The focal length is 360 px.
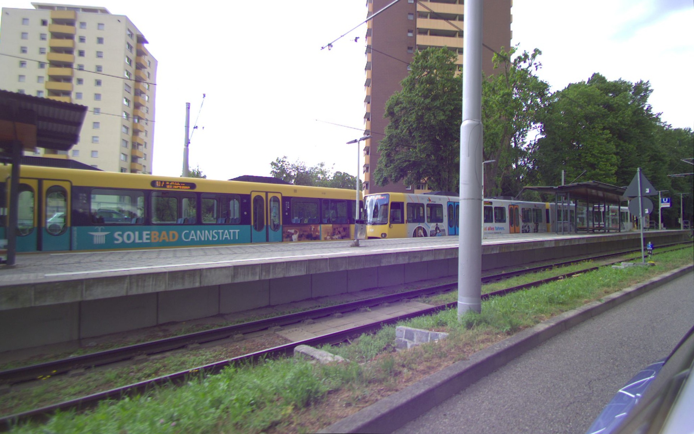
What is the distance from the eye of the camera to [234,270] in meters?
7.11

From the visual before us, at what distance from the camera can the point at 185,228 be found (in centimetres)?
1287

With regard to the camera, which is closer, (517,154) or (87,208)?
(87,208)

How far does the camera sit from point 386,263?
32.5 ft

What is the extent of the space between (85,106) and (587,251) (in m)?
25.0

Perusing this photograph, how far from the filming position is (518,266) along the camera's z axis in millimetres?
15302

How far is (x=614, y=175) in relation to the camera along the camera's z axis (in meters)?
45.3

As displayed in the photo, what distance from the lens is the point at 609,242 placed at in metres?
24.0

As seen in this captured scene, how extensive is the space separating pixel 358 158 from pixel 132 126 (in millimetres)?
78498

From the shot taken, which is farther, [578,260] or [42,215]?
[578,260]

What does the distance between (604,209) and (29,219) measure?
43.1 metres

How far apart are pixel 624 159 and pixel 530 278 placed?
46.8 m

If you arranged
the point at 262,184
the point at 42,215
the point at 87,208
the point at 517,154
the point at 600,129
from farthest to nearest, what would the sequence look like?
the point at 600,129 > the point at 517,154 > the point at 262,184 > the point at 87,208 > the point at 42,215

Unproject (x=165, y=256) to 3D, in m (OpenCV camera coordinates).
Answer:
(-4.54, 1.09, 9.21)

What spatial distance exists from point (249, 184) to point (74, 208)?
18.9ft

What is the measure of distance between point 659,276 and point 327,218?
1358 cm

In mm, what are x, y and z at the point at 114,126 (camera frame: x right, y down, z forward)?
(-45261, -16432, 71322)

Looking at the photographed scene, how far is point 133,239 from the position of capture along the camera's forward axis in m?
11.8

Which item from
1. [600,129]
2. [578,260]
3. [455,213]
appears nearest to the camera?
[578,260]

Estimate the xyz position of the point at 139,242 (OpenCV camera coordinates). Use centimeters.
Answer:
(-674, 96, 1194)

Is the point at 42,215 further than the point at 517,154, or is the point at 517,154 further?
the point at 517,154

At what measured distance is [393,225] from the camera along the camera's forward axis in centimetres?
1976

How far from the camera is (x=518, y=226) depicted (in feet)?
89.0
